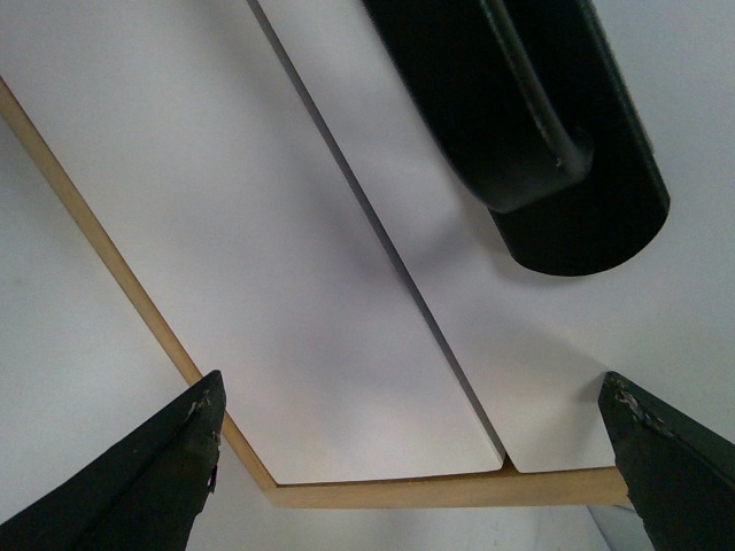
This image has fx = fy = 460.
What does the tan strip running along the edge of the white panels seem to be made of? It seems to be made of wood.
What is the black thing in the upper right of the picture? It looks like a black handle mounted on a white panel.
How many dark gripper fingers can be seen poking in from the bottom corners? There are two gripper fingers, one on each side.
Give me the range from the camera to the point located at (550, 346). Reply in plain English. 9.7 cm, roughly.
